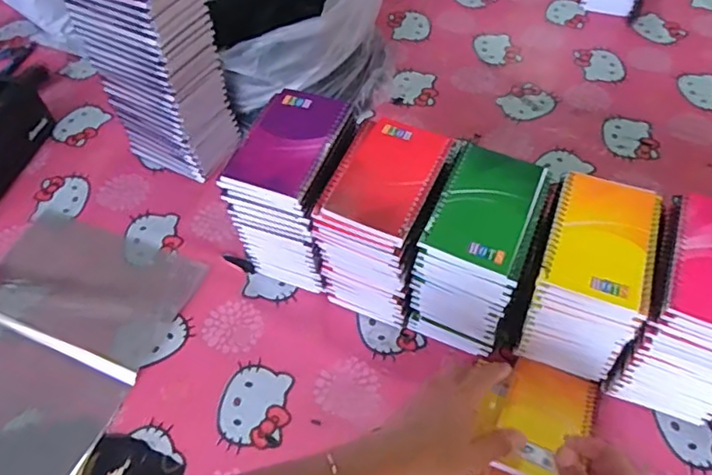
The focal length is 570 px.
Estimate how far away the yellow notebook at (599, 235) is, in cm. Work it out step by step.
Edges: (622, 184), (590, 300)
Real size ≈ 10.7 cm
Apparent size = √((622 − 590)² + (300 − 184)²) = 120 px
Distance from the camera = focal length × real size / apparent size = 570 × 10.7 / 120 = 50.8 cm
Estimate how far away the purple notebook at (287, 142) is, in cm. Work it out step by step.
Edges: (330, 98), (264, 200)
Real size ≈ 12.0 cm
Apparent size = √((330 − 264)² + (200 − 98)²) = 121 px
Distance from the camera = focal length × real size / apparent size = 570 × 12.0 / 121 = 56.5 cm
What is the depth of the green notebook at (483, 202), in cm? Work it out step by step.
Edges: (502, 154), (466, 262)
Real size ≈ 10.5 cm
Apparent size = √((502 − 466)² + (262 − 154)²) = 114 px
Distance from the camera = focal length × real size / apparent size = 570 × 10.5 / 114 = 52.5 cm
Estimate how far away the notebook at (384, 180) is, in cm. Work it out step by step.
Edges: (412, 126), (358, 242)
Real size ≈ 12.2 cm
Apparent size = √((412 − 358)² + (242 − 126)²) = 128 px
Distance from the camera = focal length × real size / apparent size = 570 × 12.2 / 128 = 54.3 cm
